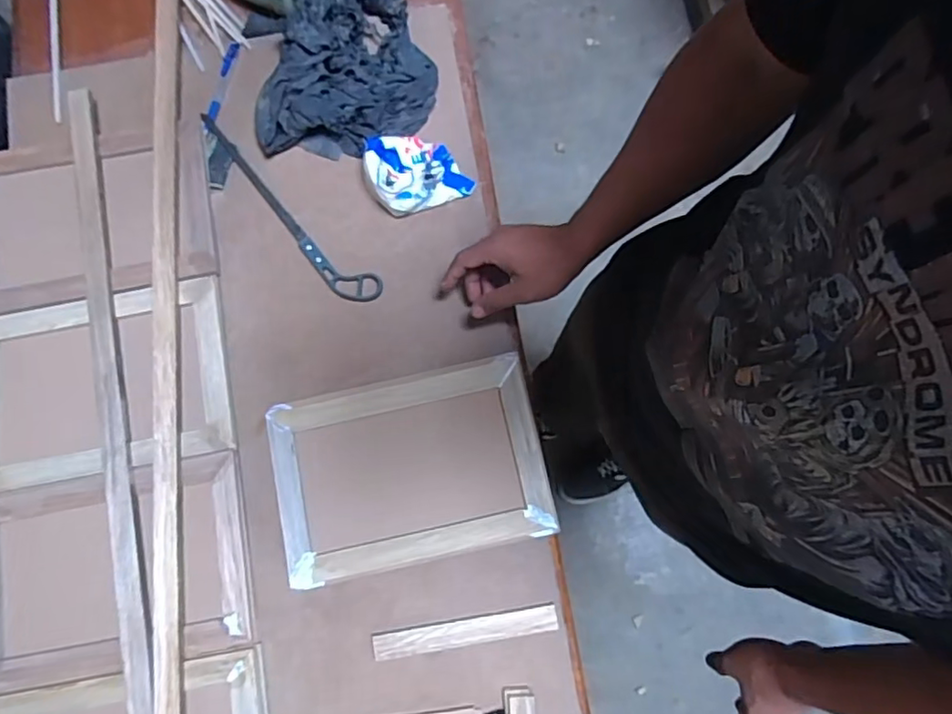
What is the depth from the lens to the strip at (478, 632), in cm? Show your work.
Edge pixels: (373, 649), (558, 617)
Actual size across the line of sight ≈ 20.1 cm
Apparent size = √((558 − 373)² + (649 − 617)²) = 188 px
Focal length ≈ 590 px
Depth = focal length × actual size / apparent size = 590 × 20.1 / 188 = 63.1 cm
